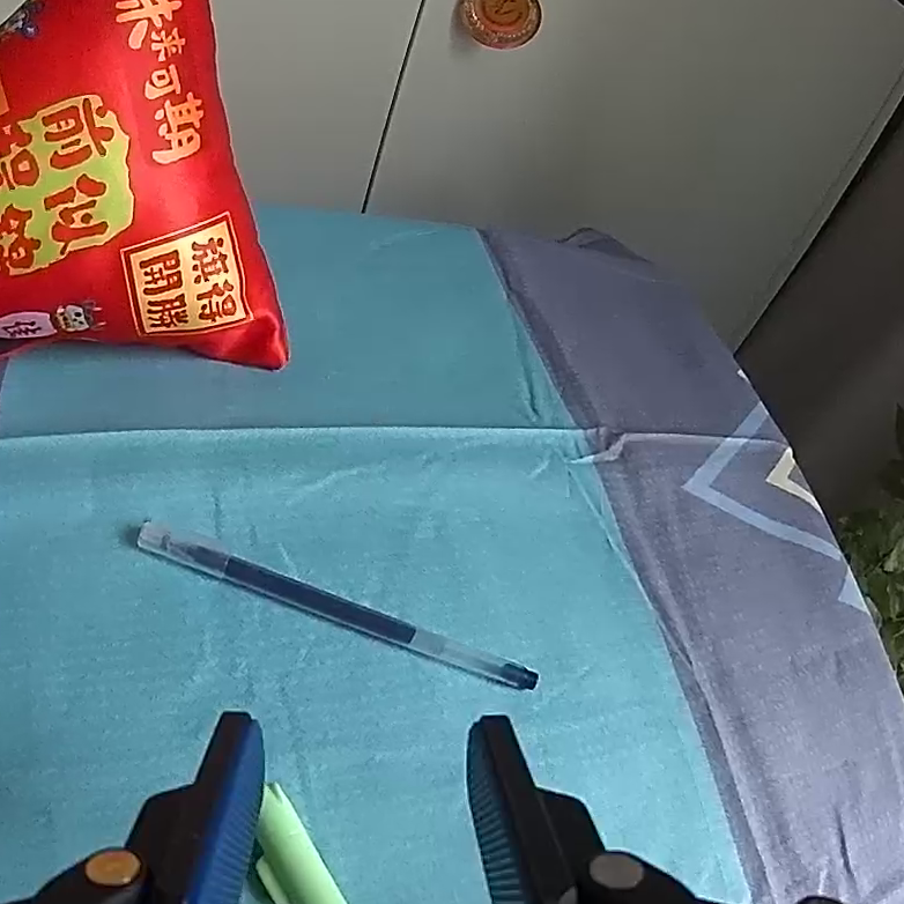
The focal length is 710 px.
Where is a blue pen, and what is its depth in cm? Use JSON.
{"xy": [200, 555], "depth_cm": 23.2}
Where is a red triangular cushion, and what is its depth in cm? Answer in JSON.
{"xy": [59, 190], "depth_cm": 19.3}
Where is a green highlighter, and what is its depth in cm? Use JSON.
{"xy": [290, 868], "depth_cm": 17.9}
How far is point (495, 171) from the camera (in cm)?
57.3
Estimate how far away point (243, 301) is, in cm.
26.1
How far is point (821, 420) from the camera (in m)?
0.763
